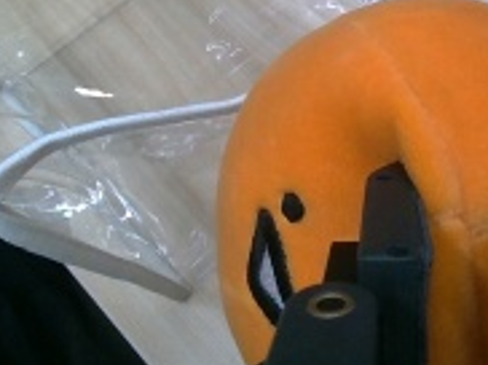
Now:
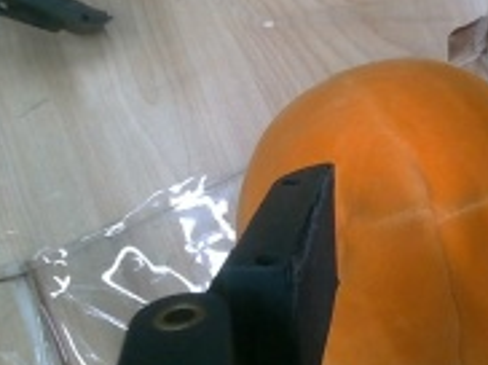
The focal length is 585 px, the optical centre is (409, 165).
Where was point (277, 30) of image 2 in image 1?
out of view
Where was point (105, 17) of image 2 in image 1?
out of view
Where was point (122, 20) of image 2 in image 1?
out of view
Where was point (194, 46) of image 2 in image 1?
out of view
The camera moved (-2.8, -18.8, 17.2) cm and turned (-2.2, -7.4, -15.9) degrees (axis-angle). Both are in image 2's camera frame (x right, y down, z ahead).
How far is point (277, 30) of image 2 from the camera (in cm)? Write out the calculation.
In image 1: out of view, so can't triangulate
Depth ≈ 28.6 cm
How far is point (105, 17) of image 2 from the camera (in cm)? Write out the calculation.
In image 1: out of view, so can't triangulate
Depth ≈ 27.7 cm
